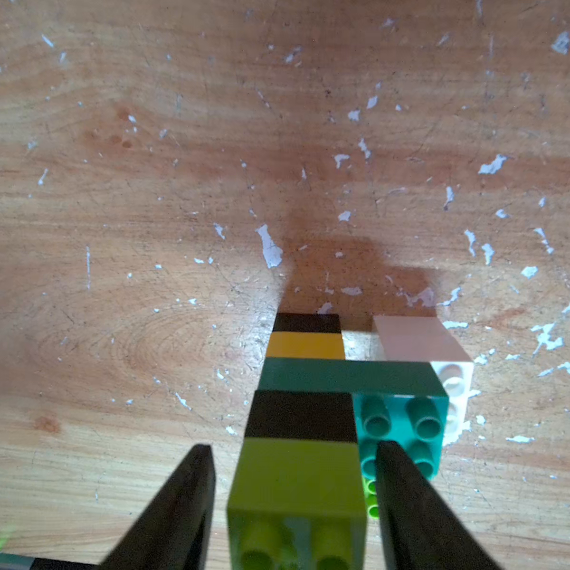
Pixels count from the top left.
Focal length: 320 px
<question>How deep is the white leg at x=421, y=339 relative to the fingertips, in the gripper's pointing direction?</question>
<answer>5.1 centimeters.</answer>
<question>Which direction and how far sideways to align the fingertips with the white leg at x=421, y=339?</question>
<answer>My estimate is 5.4 centimeters to the right.</answer>
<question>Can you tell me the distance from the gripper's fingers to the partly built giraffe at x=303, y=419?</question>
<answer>Close to 1.2 centimeters.</answer>
